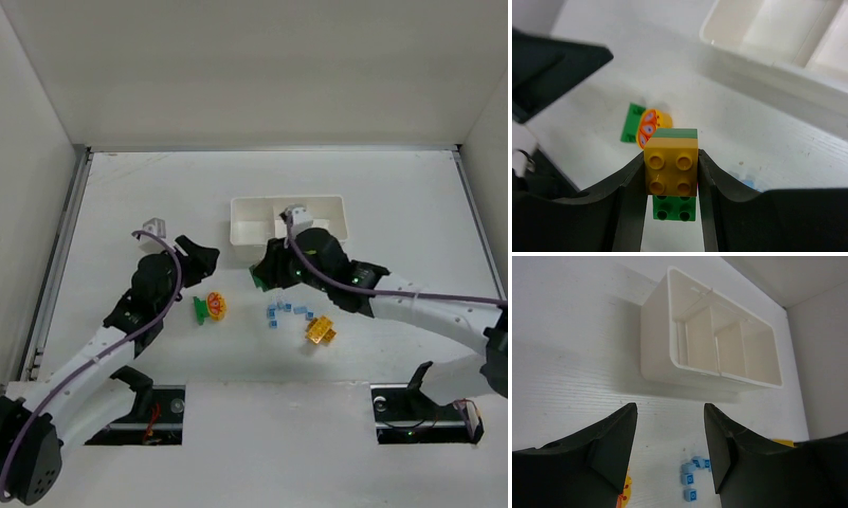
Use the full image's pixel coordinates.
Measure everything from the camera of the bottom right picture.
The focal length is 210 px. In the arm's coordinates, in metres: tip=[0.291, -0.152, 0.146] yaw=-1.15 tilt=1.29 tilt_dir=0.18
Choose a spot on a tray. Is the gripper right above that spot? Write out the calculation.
Tray: pixel (664, 345)
Going straight down, the gripper lands at: (602, 426)
Offset right in the image ≈ 0.037 m
Offset up in the image ≈ 0.092 m
Image right, in the arm's axes = (cos(yaw), sin(yaw)) = (cos(-1.15), sin(-1.15)) = (0.408, -0.913)
Image up, in the arm's axes = (-sin(yaw), cos(yaw)) = (0.913, 0.408)
Move = offset right × image right + offset up × image up = 0.037 × (0.408, -0.913) + 0.092 × (0.913, 0.408) = (0.099, 0.004) m
Target = tip + move = (0.291, -0.152) + (0.099, 0.004) = (0.390, -0.148) m
Length of the move = √(0.099² + 0.004²) = 0.099 m
Lined up (within 0.02 m)? 0.099 ≥ 0.02, so no
